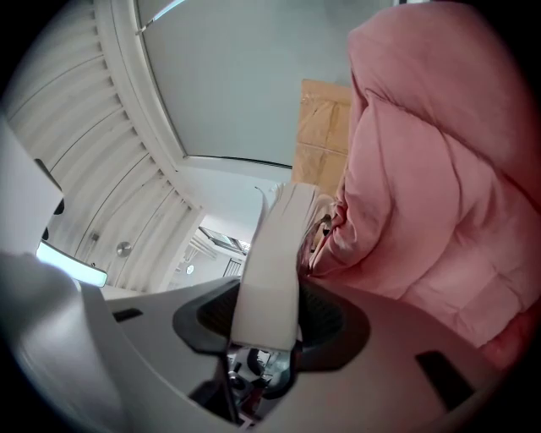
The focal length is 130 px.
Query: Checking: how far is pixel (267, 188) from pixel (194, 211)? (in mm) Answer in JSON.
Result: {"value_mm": 1777}
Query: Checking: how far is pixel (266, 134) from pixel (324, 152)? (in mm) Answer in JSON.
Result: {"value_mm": 548}
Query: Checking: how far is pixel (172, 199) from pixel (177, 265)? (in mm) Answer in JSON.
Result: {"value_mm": 1101}
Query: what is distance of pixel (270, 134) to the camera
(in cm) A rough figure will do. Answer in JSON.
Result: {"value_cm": 97}
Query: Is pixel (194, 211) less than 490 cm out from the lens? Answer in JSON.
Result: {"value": true}
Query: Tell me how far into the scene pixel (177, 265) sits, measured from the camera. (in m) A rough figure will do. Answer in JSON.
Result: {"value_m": 1.79}
